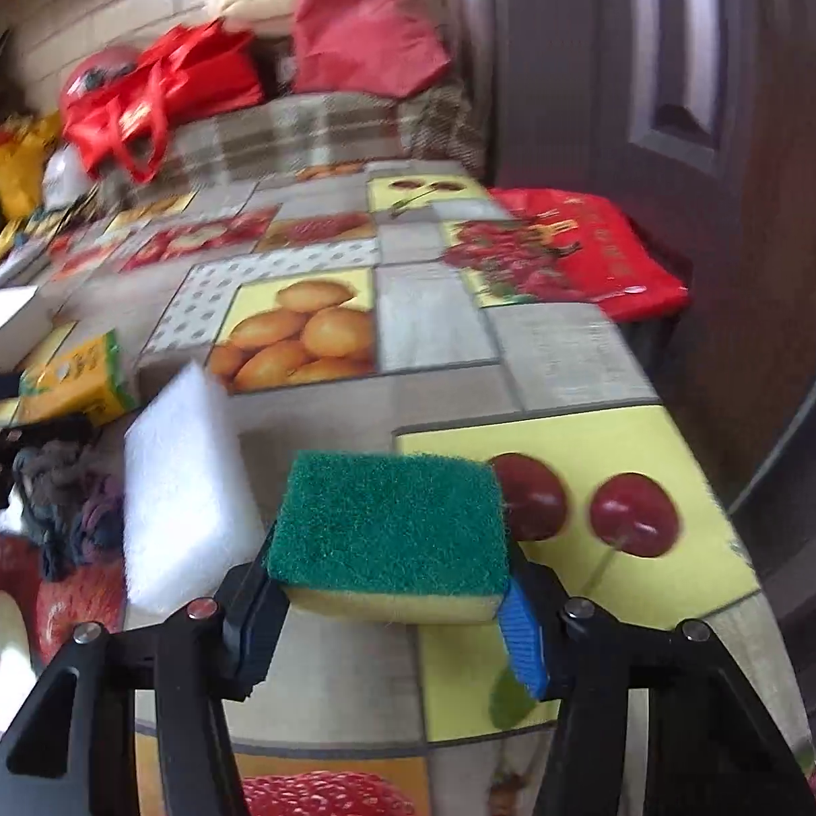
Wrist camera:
Q: Seen in the photo, is the red bag at [591, 248] positioned left or right of the green-and-yellow scouring sponge?
A: right
Q: On screen, must the red bag at [591, 248] move down or up to reach the green-and-yellow scouring sponge?
A: down
Q: Tell me: is the green-and-yellow scouring sponge closer to or farther from the camera than the red bag at [591, 248]?
A: closer
Q: Does the green-and-yellow scouring sponge span more than 0.03 m in width? Answer yes or no.
A: yes
